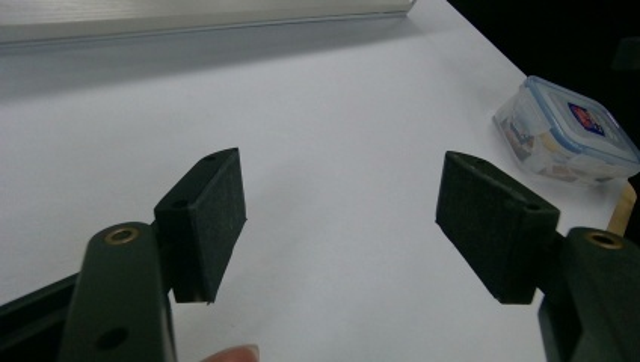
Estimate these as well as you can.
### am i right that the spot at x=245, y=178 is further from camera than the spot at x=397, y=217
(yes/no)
no

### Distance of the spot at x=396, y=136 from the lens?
approximately 267 mm

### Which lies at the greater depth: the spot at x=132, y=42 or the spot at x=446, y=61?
the spot at x=446, y=61

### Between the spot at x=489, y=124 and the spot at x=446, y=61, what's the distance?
approximately 97 mm

